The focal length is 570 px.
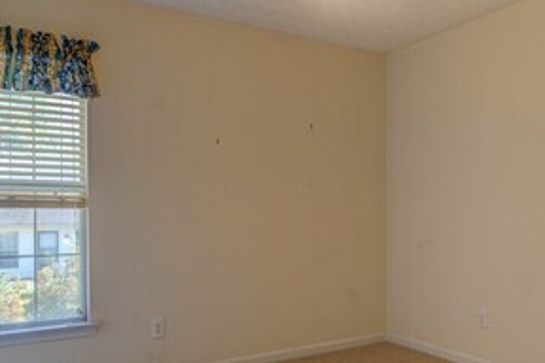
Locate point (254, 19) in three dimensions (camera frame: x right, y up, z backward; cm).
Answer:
(-10, 118, -436)

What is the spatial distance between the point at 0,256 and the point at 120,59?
144 cm

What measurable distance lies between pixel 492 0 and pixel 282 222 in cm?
225

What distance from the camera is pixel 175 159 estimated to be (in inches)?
166

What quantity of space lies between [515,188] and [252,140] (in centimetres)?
200

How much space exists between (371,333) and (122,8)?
321 centimetres

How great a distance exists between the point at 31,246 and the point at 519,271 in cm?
319

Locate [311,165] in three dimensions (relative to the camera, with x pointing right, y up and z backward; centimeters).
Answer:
(34, 12, -472)

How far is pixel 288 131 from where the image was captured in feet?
15.2

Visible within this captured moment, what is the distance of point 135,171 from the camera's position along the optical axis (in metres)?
4.07

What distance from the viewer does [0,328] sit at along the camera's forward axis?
3.72 meters

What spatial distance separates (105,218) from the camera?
3978 millimetres

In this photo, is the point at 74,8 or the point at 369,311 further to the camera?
the point at 369,311

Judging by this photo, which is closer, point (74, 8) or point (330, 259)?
point (74, 8)

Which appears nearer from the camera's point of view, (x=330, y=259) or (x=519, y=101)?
(x=519, y=101)

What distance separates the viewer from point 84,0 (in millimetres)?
4011

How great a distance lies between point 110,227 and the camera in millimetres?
3990

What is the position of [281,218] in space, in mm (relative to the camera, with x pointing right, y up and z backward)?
(90, -302, -4579)

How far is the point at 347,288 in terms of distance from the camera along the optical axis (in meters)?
4.83

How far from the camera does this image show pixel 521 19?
3748 mm

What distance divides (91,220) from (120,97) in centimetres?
83
